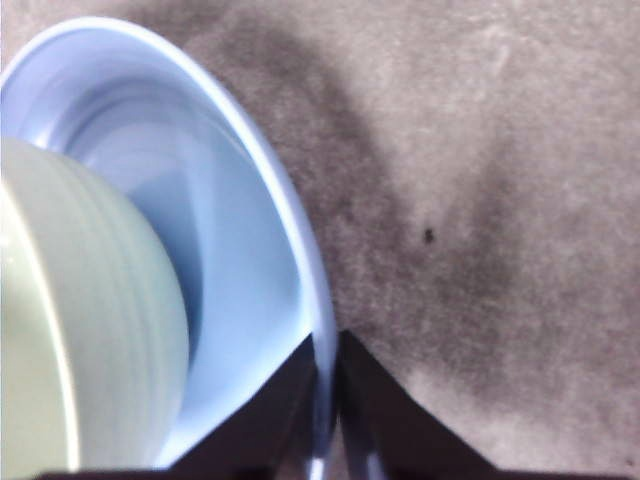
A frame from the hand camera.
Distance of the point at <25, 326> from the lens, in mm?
161 mm.

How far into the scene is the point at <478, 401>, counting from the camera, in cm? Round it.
11 cm.

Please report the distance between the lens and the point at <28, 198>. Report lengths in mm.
105 mm.

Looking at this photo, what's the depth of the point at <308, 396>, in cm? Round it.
9 cm.

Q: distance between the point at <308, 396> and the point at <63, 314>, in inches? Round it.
2 in.

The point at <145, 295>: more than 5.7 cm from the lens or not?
Yes.

